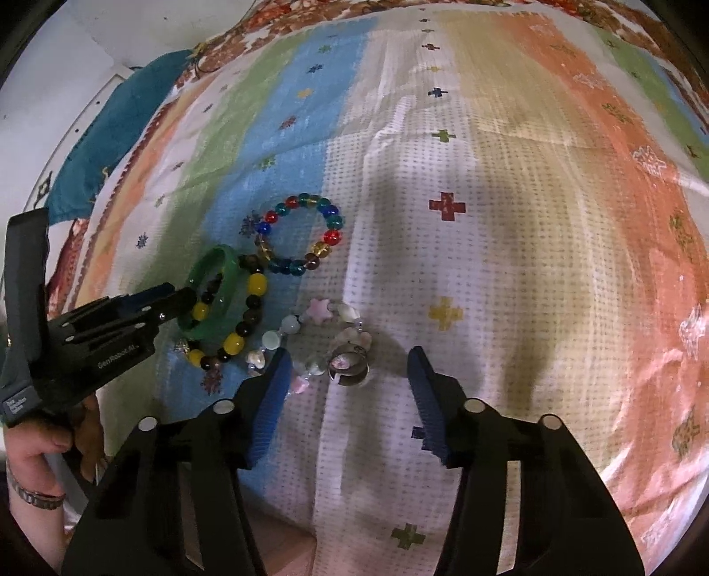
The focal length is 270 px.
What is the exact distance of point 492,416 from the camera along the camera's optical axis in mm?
69

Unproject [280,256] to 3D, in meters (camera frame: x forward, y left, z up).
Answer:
(0.168, 0.047, 0.021)

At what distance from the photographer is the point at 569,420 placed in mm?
87

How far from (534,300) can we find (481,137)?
110mm

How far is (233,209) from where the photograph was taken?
204 millimetres

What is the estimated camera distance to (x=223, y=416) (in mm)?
69

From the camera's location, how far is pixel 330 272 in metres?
0.150

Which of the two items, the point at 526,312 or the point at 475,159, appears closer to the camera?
the point at 526,312

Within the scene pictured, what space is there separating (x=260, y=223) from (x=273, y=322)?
0.074 meters

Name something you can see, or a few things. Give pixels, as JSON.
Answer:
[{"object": "pale bead bracelet", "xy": [310, 337]}, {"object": "green bangle", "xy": [225, 264]}]

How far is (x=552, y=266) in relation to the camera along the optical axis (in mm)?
109

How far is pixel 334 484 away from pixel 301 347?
77 mm

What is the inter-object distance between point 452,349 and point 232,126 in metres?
0.331

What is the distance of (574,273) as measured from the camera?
4.09 inches

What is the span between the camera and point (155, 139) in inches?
15.39

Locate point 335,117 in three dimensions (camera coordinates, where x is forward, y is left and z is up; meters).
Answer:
(0.198, 0.015, 0.146)

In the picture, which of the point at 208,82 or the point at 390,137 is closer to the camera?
the point at 390,137

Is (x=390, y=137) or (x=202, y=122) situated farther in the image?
(x=202, y=122)
